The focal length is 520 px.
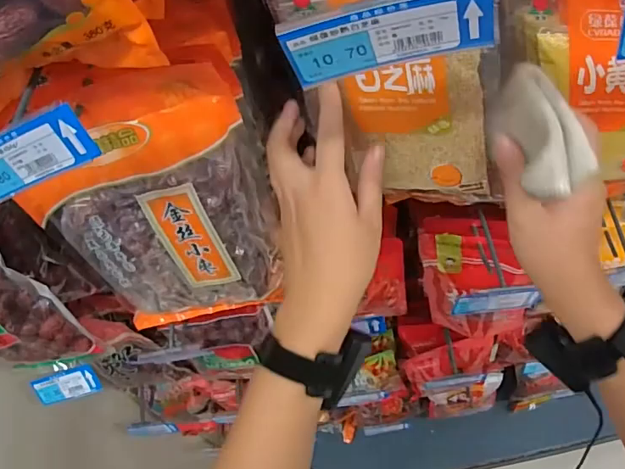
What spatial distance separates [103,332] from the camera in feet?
2.244

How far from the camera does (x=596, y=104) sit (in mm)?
350

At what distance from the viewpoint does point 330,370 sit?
384 mm

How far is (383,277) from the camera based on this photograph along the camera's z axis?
64.0cm

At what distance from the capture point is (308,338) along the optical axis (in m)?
0.367

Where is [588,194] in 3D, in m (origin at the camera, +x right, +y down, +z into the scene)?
(0.179, -0.032, 0.309)

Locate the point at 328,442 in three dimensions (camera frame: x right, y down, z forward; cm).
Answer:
(3.7, 55.7, 132.4)

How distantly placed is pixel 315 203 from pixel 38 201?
23.6cm

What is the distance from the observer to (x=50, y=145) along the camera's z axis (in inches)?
10.29

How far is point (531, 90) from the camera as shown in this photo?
1.020 feet

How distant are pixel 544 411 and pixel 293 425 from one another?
1.160 meters

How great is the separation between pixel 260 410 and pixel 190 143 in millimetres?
200

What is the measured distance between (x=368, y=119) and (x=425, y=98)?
0.162ft

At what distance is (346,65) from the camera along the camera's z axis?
25.0 cm

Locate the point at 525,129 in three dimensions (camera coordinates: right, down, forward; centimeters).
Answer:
(14.3, -7.6, 33.4)

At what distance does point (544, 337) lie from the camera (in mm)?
387

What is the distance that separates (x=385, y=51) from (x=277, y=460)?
284 mm
